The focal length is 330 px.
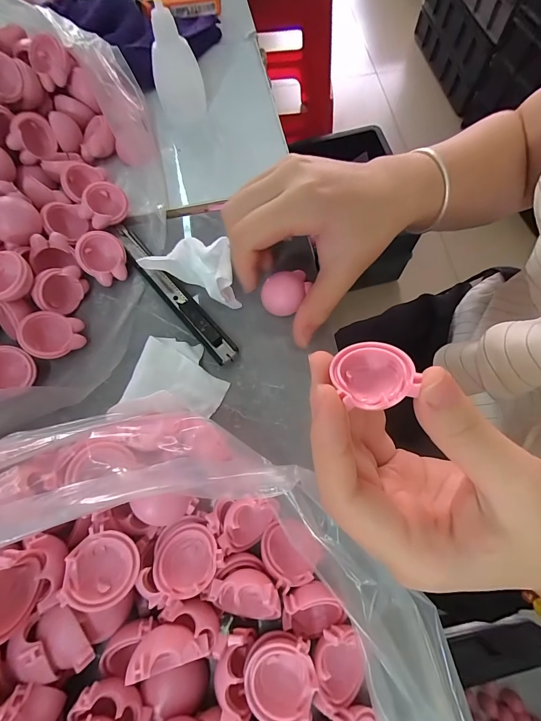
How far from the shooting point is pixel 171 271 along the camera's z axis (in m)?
0.22

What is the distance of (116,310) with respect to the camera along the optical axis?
0.737 ft

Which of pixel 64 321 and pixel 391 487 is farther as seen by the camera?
pixel 64 321

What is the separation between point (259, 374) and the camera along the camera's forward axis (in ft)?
0.67

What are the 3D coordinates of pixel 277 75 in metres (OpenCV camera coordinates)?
(0.026, -1.136, 1.325)

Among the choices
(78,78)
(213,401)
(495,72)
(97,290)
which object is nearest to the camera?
(213,401)

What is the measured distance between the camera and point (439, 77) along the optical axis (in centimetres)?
152.7

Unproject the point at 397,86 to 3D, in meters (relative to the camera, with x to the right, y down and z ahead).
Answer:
(0.629, -1.359, 1.648)

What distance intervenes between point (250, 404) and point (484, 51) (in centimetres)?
169.9

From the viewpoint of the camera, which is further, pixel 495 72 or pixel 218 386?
pixel 495 72

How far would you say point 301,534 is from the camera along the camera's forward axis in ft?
0.56

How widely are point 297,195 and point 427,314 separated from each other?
273 millimetres

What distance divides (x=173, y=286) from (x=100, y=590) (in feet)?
0.55

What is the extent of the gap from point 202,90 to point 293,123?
1037mm

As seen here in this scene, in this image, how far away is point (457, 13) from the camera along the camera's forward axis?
4.231ft

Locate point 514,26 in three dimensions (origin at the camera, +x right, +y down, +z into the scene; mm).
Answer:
(776, -1064, 1057)

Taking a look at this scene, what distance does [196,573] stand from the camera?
0.501 feet

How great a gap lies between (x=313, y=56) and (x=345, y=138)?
44.4 centimetres

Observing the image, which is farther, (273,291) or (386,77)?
(386,77)

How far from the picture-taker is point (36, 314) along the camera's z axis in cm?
20.0

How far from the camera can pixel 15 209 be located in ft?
0.69

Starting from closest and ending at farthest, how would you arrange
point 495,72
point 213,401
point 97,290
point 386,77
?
point 213,401
point 97,290
point 495,72
point 386,77

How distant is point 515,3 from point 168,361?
1.63 metres
